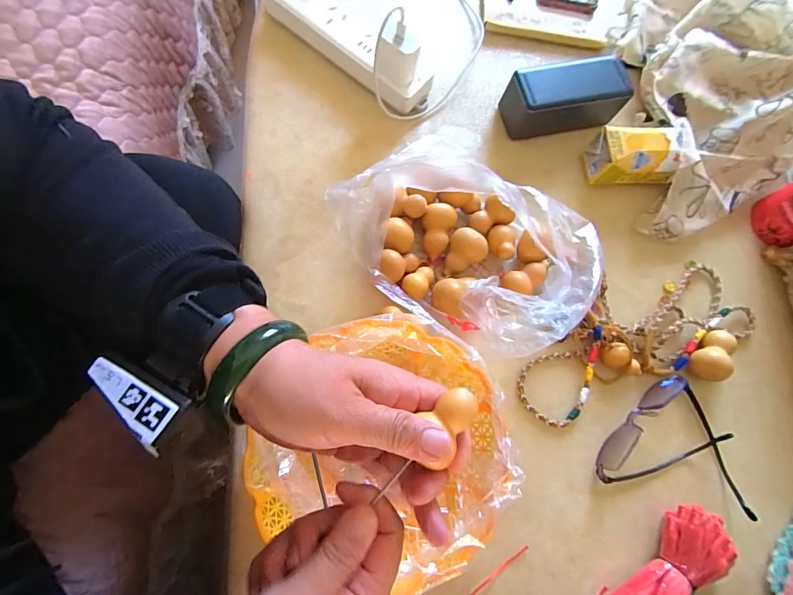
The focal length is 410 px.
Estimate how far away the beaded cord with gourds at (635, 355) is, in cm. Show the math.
Endpoints: (516, 389), (722, 286)
True size ~ 23.3 cm
Size in the image = sqrt((722 - 516)**2 + (389 - 286)**2) = 230 px
Depth = focal length * true size / size in the image = 410 * 23.3 / 230 = 41.5 cm
